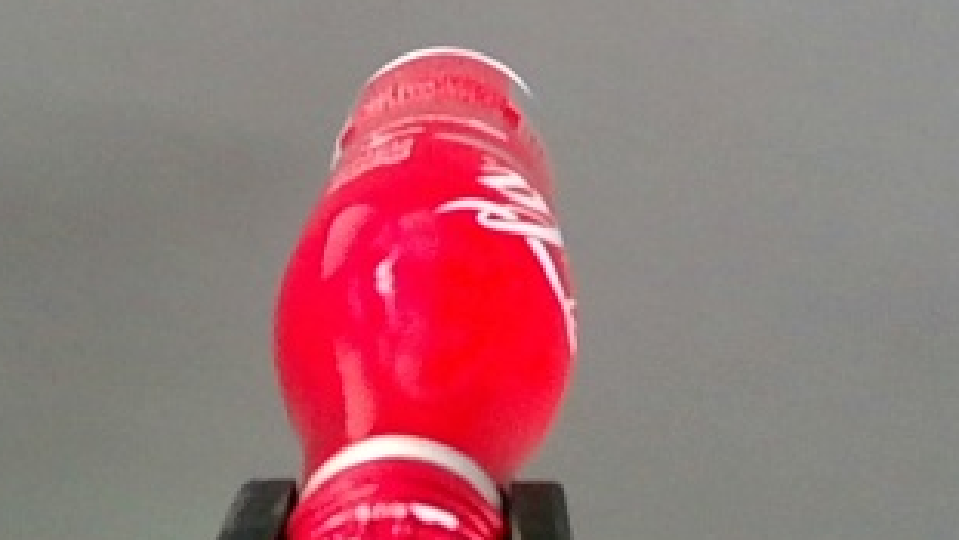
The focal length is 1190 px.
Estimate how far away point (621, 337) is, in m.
0.707
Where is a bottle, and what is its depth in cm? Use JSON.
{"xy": [423, 300], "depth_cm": 15.9}
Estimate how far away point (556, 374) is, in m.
0.169
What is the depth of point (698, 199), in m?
0.688
